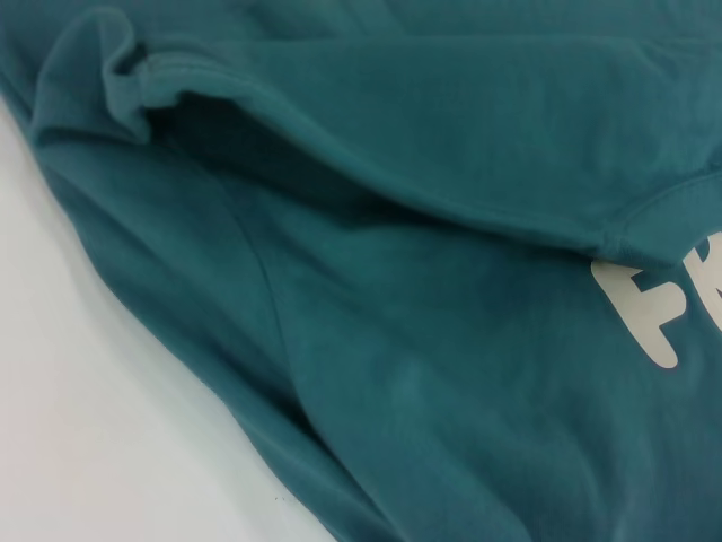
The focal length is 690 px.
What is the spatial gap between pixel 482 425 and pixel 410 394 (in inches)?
0.94

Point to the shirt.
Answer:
(429, 374)

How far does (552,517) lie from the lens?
0.656ft

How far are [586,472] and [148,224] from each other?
0.482 feet

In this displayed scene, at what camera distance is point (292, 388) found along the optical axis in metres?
0.190

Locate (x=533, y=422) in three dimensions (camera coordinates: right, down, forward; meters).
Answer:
(0.055, 0.045, 0.210)

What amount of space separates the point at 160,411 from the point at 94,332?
2.9cm

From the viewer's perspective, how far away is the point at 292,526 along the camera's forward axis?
0.610 feet

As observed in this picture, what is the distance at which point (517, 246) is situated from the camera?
23.7cm

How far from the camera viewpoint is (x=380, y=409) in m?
0.193

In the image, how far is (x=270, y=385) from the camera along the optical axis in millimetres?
190

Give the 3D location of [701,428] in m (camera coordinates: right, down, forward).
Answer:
(0.117, 0.052, 0.235)

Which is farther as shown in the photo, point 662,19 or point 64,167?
point 662,19

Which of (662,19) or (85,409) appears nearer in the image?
(85,409)

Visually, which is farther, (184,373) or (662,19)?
(662,19)

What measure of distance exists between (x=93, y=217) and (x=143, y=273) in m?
0.021

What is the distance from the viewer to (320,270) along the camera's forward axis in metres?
0.205

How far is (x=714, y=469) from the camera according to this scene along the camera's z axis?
23.0cm
